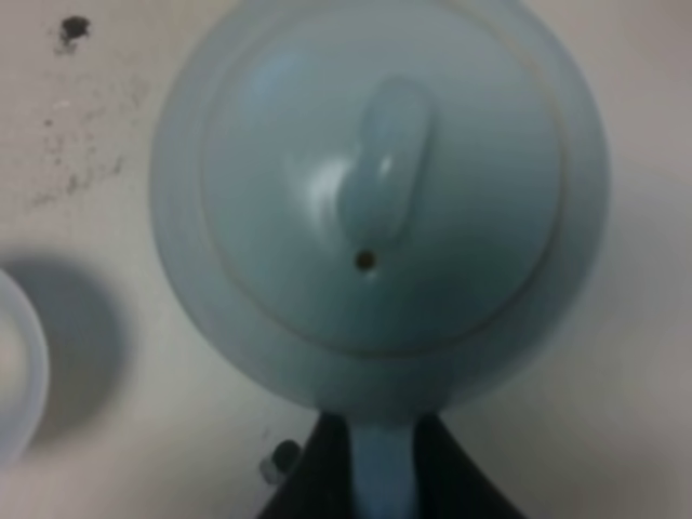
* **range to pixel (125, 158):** 7.2 inches.
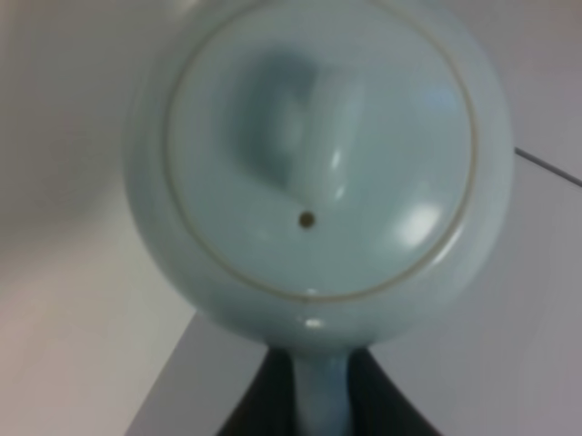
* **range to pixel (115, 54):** 6.8 inches.
